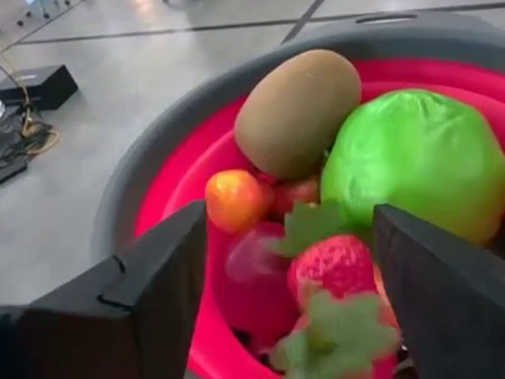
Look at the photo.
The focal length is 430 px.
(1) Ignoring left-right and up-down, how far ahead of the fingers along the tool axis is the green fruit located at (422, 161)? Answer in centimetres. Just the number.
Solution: 4.9
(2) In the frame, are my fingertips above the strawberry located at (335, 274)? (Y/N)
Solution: Y
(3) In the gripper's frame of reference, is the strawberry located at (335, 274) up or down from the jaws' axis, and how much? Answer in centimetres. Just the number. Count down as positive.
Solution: 3.4
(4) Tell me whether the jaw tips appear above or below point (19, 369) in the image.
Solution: above
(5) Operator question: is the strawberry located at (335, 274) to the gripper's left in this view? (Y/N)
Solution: N
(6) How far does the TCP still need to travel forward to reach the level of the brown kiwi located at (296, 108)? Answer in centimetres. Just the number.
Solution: 9.7
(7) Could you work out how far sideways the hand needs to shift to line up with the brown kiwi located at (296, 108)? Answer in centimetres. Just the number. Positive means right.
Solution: 1.0
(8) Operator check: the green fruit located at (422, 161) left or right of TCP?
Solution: right
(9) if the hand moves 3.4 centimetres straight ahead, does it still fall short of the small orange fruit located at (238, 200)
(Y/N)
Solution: Y
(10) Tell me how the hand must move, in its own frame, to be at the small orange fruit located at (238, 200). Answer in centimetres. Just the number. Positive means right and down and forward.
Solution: [-1.7, 3.6, 8.0]
